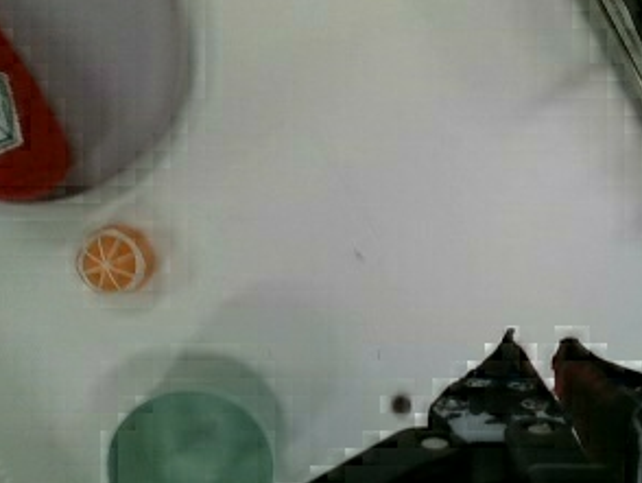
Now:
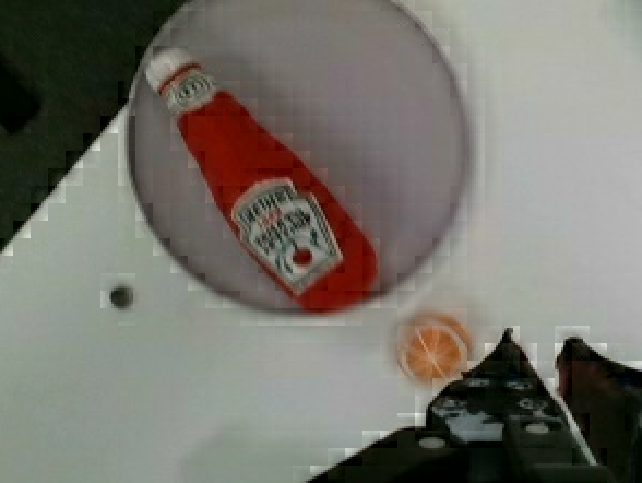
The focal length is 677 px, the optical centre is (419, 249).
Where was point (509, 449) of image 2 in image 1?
on the gripper
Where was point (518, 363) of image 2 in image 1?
on the gripper
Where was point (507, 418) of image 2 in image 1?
on the gripper
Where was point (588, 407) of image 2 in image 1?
on the gripper
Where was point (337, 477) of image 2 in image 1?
on the gripper
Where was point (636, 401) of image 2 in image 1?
on the gripper
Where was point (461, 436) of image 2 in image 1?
on the gripper
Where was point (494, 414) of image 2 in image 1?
on the gripper
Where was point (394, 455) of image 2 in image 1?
on the gripper
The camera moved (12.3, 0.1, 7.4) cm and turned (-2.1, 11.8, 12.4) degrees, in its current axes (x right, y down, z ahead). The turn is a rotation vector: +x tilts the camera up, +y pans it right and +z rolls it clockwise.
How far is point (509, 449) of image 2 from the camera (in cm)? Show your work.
Match in image 1: it moves with the camera, so can't triangulate
Depth ~ 10.5 cm
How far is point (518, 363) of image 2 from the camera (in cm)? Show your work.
Match in image 1: it moves with the camera, so can't triangulate
Depth ~ 14.7 cm
